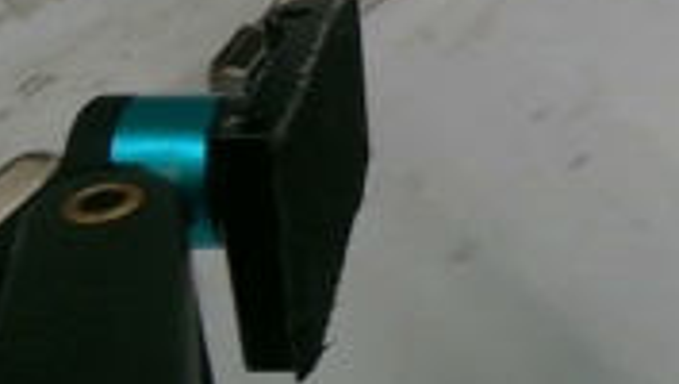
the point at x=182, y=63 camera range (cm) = 20.4
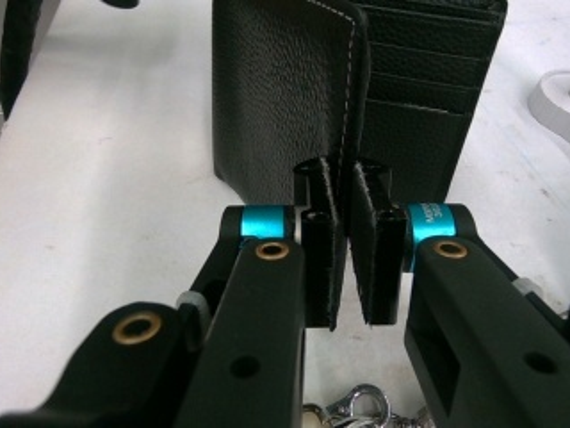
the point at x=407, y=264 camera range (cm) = 8.9
